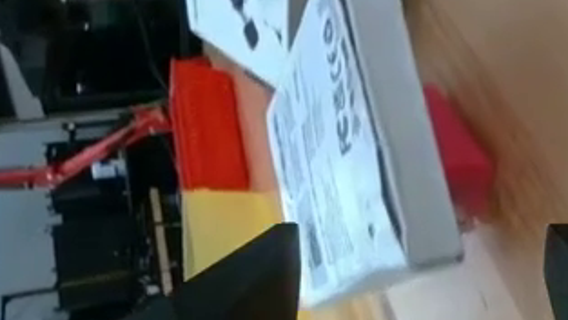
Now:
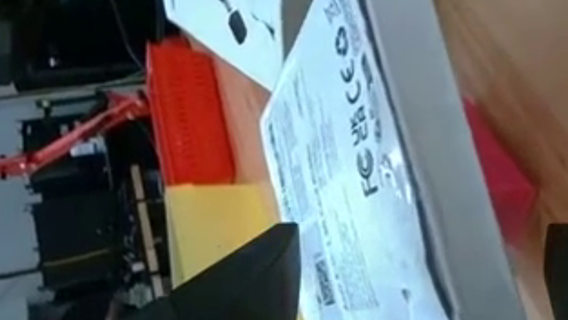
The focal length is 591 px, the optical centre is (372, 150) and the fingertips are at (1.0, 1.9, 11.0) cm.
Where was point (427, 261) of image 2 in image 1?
[382, 193]
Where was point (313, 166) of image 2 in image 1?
[306, 141]
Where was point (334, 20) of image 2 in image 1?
[323, 14]
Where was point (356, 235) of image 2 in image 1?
[336, 191]
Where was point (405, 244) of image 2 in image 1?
[369, 183]
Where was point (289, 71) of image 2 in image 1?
[290, 63]
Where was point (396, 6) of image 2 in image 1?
out of view
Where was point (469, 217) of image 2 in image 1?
[418, 163]
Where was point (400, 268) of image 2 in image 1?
[366, 207]
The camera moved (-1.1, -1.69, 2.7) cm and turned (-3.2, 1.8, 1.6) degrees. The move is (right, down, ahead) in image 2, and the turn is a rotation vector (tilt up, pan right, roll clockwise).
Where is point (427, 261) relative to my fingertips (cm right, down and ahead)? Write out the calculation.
In image 1: (382, 193)
Lens distortion: small
With the camera's turn undone = (382, 193) rotated by (3.2, -1.8, -1.6) degrees = (364, 160)
Shift in y = 160 - 261 = -101 px
Pixels from centre = 160 - 150 = 10 px
Depth = (focal length × move down - pixels from centre × move ahead) / shift = (591 × (-1.69) - 10 × 2.7) / (-101) = (-998.79 - 27) / (-101) = -1025.79 / (-101) = 10.2 cm
Right of the camera = (x - centre x) × depth / focal length = (427 - 372) × 10.2 / 591 = 0.9 cm
Down from the camera = (y - centre y) × depth / focal length = (261 - 150) × 10.2 / 591 = 1.9 cm
From the fingertips = (right, down, depth) - fingertips = (0.9, 1.9, 10.2) - (1.0, 1.9, 11.0) = (-0.1, 0.0, -0.8) cm
Would closing now pinch that exact spot? yes
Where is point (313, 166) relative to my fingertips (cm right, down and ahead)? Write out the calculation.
In image 1: (306, 141)
Lens distortion: small
With the camera's turn undone = (306, 141) rotated by (3.2, -1.8, -1.6) degrees = (286, 110)
Shift in y = 110 - 166 = -56 px
Pixels from centre = 110 - 150 = -40 px
Depth = (focal length × move down - pixels from centre × move ahead) / shift = (591 × (-1.69) - (-40) × 2.7) / (-56) = (-998.79 - (-108)) / (-56) = -890.79 / (-56) = 15.9 cm
Right of the camera = (x - centre x) × depth / focal length = (313 - 372) × 15.9 / 591 = -1.6 cm
Down from the camera = (y - centre y) × depth / focal length = (166 - 150) × 15.9 / 591 = 0.4 cm
From the fingertips = (right, down, depth) - fingertips = (-1.6, 0.4, 15.9) - (1.0, 1.9, 11.0) = (-2.6, -1.5, 4.9) cm
Would closing now pinch that exact spot? no
